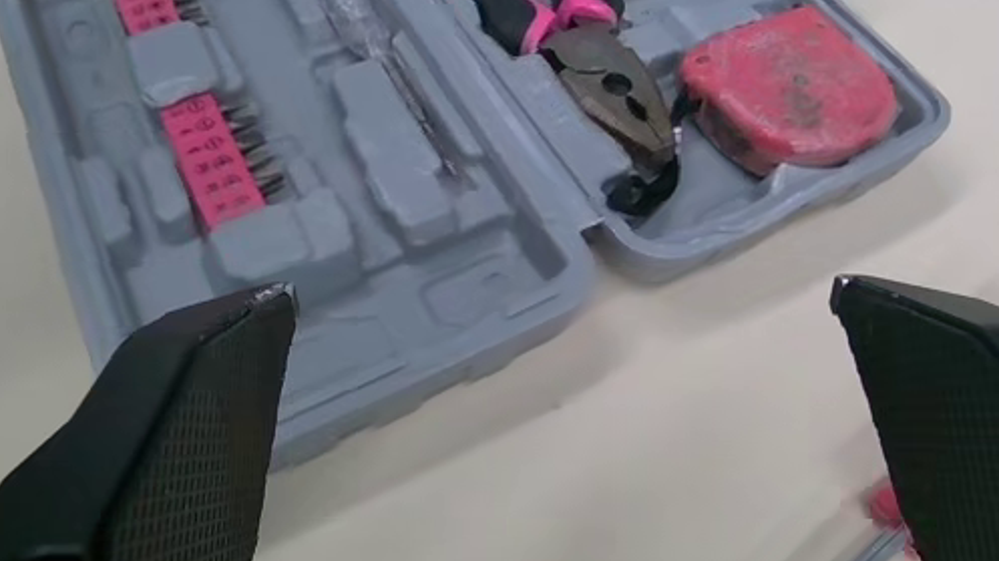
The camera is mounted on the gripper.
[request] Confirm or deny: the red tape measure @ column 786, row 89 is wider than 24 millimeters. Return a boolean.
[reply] True
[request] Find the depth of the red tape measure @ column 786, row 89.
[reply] 240 millimeters
